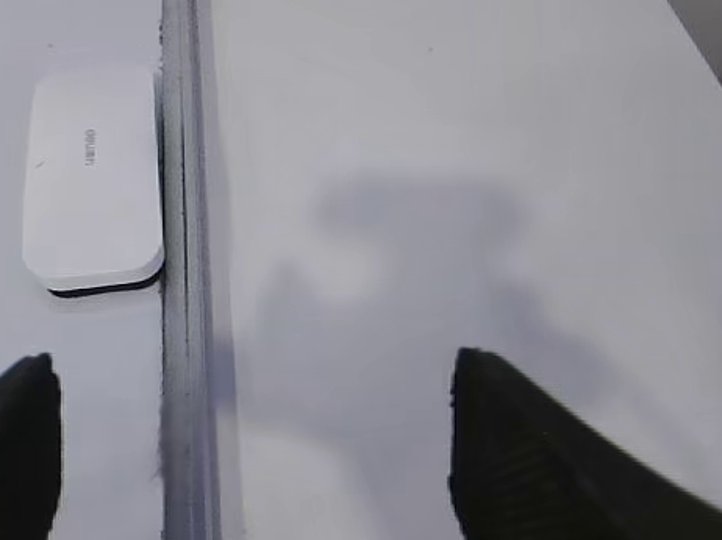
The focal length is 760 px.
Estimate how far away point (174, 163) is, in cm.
40.1
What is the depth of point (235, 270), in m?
0.365
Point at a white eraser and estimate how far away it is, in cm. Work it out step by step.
Position in the image: (91, 191)
Opposite edges: (25, 183), (158, 176)
Span in pixels = √((158 − 25)² + (183 − 176)²) = 133 px
True span ≈ 6.2 cm
Depth = focal length × true span / span in pixels = 760 × 6.2 / 133 = 35.4 cm
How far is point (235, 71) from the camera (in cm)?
44.6
